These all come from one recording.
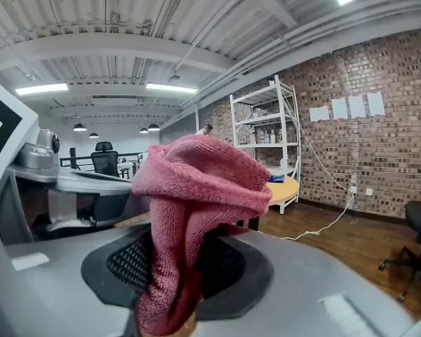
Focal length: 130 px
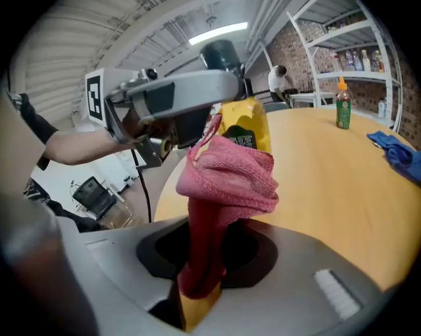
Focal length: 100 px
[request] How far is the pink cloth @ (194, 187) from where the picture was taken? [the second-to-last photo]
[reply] About 0.2 ft
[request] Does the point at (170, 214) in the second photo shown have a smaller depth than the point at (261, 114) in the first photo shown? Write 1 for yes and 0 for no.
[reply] 1
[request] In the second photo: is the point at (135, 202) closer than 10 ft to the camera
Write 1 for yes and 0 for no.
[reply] 1
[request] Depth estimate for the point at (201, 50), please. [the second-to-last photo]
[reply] About 6.7 ft
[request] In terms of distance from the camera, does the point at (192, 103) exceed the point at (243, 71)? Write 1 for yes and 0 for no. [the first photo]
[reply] 1
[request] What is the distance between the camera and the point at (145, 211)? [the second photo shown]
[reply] About 4.9 ft
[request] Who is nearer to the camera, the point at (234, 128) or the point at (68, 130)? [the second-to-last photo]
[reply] The point at (234, 128)
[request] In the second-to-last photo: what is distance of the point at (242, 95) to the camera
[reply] About 9.8 ft
